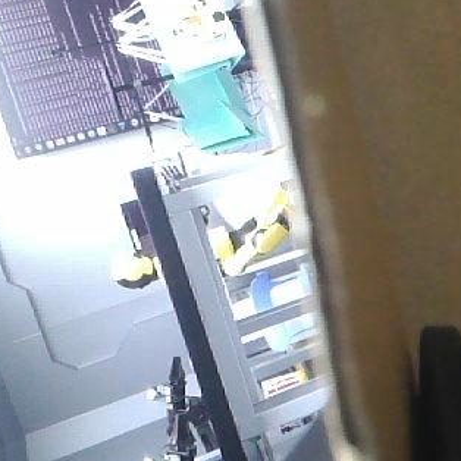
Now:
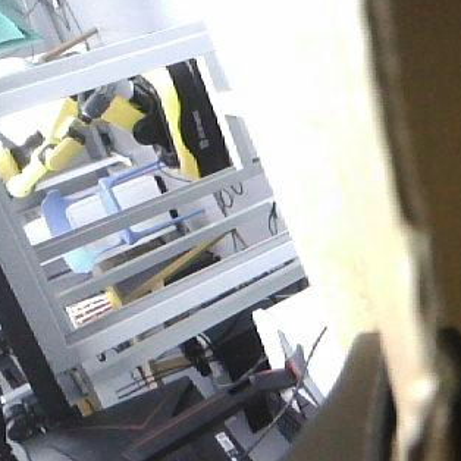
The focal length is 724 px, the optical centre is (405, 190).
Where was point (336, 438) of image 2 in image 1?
on the gripper
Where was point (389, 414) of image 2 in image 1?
on the gripper
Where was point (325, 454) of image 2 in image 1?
on the gripper
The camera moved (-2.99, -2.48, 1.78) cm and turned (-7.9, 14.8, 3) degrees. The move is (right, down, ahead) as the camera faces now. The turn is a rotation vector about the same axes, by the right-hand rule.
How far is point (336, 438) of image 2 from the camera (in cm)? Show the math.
Same point in image 1: it moves with the camera, so can't triangulate
Estimated depth ≈ 8.3 cm
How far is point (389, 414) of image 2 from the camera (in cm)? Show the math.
Same point in image 1: it moves with the camera, so can't triangulate
Estimated depth ≈ 9.1 cm
